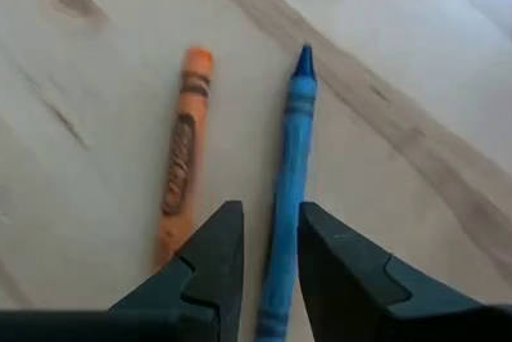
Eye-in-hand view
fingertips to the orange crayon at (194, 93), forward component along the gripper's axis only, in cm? 2.3cm
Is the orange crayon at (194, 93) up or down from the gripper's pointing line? Up
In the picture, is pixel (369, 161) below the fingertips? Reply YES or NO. NO
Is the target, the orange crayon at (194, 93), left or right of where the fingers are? Left
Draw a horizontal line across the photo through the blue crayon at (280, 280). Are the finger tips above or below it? Above
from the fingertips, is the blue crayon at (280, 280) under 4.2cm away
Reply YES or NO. YES
